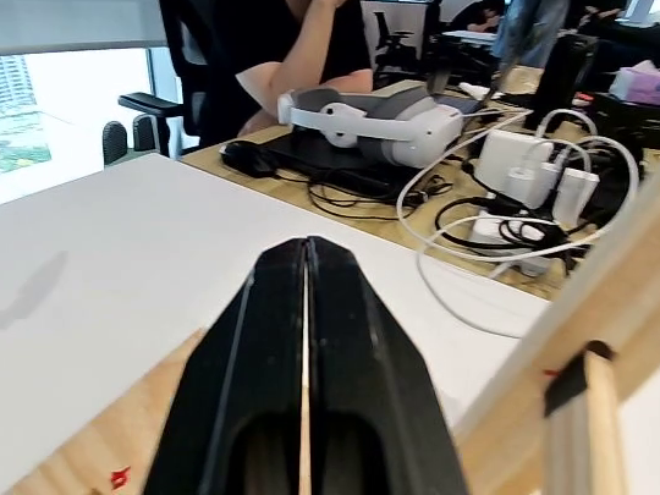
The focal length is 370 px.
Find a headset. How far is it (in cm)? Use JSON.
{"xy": [406, 128], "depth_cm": 50.6}
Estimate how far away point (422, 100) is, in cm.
53.7
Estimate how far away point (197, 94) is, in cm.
123.8
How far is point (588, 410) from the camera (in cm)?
9.7
